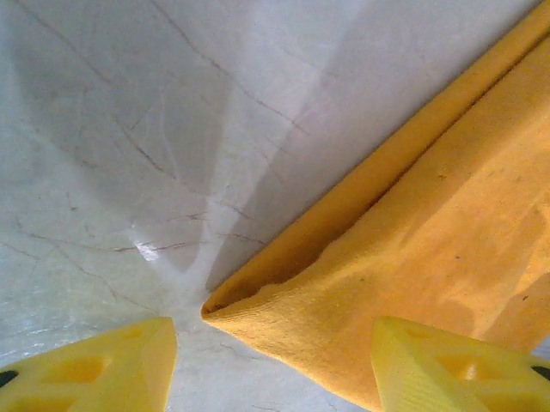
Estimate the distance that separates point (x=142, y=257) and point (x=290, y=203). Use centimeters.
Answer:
4.0
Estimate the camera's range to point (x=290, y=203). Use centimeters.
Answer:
9.2
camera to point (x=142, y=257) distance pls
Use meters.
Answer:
0.082
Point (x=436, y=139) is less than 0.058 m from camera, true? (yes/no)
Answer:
No.
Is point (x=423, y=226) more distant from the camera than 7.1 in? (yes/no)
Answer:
No.
